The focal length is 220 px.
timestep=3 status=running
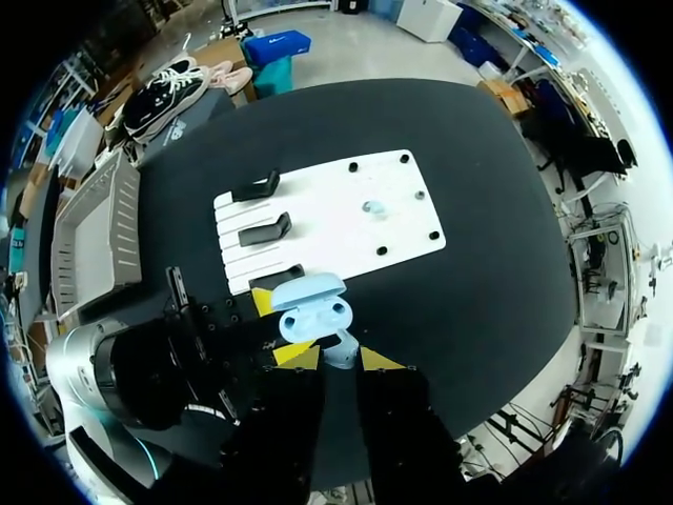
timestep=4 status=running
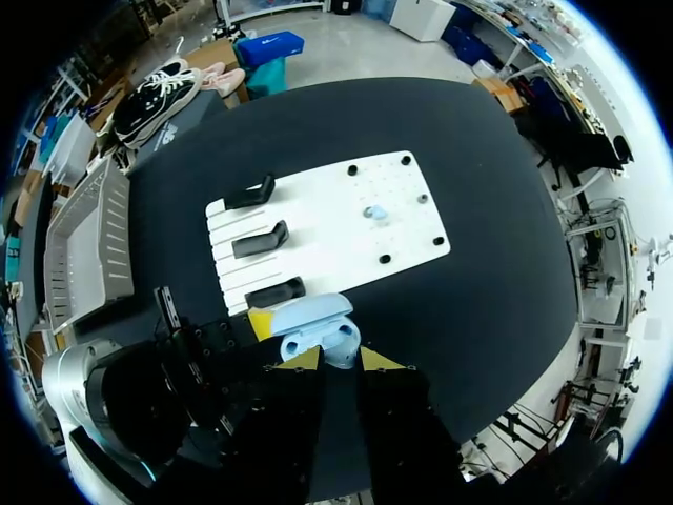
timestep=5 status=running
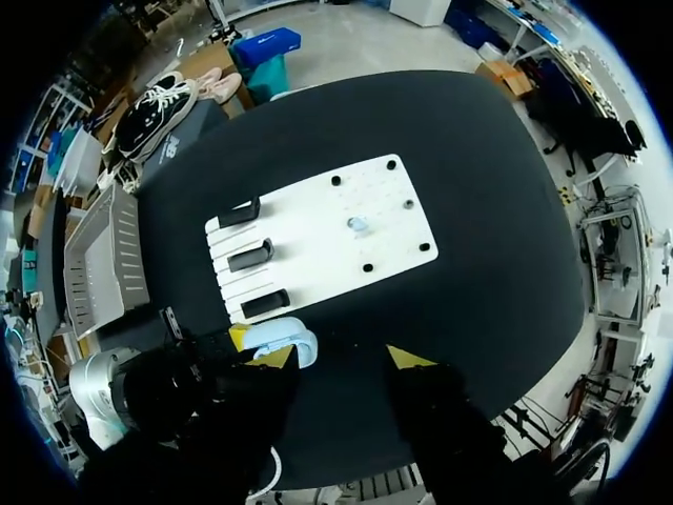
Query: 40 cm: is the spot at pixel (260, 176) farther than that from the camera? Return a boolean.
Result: false
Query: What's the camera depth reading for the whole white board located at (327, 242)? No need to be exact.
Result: 28 cm
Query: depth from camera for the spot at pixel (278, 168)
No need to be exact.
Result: 29 cm
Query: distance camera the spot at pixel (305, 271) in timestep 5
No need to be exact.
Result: 28 cm
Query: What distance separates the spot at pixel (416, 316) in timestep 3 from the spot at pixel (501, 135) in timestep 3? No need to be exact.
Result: 44 cm
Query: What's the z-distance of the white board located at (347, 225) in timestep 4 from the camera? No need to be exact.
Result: 27 cm
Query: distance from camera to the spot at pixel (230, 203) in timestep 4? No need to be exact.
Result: 23 cm
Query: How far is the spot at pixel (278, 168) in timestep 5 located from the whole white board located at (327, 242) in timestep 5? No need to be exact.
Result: 13 cm
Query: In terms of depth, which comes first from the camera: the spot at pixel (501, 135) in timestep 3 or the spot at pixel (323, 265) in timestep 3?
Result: the spot at pixel (323, 265) in timestep 3
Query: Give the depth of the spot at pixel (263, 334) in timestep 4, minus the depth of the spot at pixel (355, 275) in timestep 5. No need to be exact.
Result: -15 cm
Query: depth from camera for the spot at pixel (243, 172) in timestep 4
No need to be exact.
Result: 27 cm
